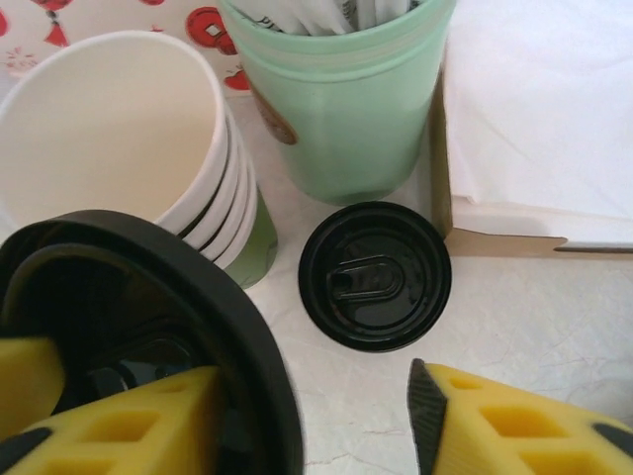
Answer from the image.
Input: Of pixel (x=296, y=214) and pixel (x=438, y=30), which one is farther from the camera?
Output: pixel (x=296, y=214)
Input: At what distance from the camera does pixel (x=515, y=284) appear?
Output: approximately 25.2 centimeters
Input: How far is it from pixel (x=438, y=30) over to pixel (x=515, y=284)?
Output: approximately 17.2 centimeters
